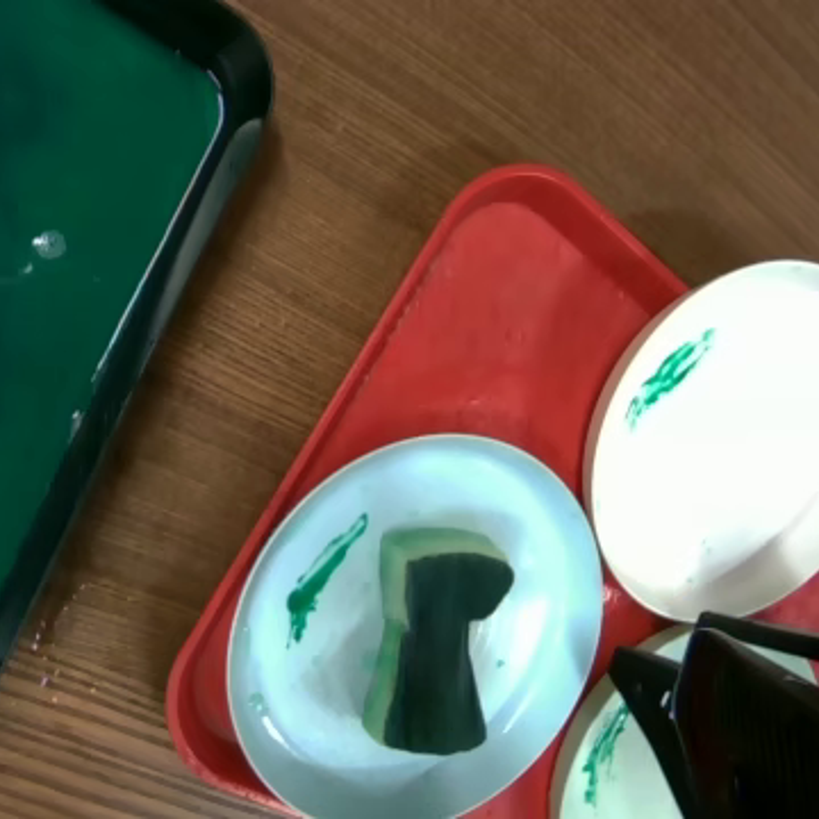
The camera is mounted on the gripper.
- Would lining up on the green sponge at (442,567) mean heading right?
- Yes.
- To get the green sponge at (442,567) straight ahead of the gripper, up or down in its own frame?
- Down.
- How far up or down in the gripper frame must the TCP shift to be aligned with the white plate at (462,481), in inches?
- Down by 4.1in.
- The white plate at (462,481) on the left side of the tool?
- No.
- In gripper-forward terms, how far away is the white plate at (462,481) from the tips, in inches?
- About 8.6in.
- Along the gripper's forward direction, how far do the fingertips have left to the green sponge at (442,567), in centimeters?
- About 17.4cm.
